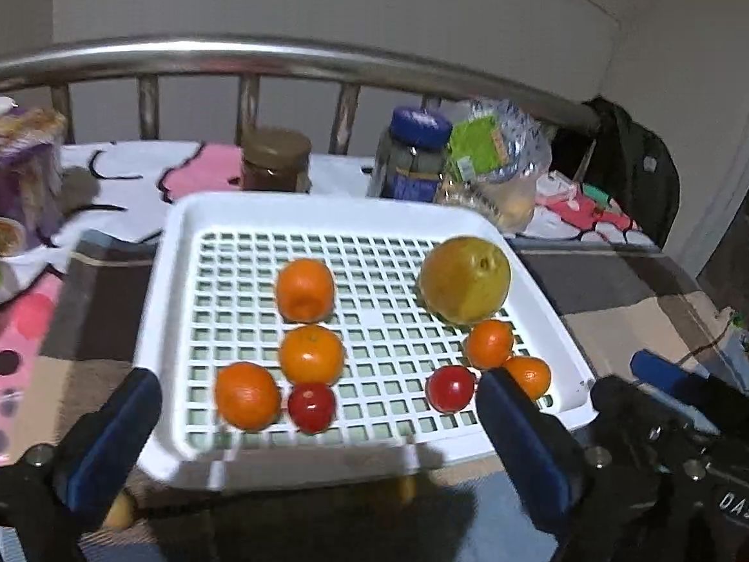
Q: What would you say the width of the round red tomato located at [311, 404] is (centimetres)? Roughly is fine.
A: 3
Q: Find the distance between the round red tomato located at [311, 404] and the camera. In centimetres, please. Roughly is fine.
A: 20
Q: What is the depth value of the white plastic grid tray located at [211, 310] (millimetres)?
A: 276
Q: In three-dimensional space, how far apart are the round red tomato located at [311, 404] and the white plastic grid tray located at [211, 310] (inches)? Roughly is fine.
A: 4
